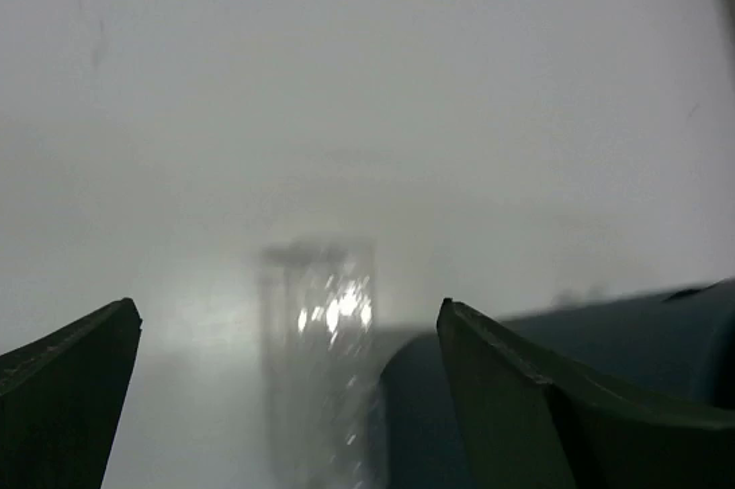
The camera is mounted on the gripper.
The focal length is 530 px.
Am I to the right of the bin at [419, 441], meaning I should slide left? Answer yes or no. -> No.
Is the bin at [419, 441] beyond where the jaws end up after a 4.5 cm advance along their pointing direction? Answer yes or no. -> No.
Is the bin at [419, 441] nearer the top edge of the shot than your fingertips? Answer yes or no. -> No.
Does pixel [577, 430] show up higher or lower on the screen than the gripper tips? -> Lower.
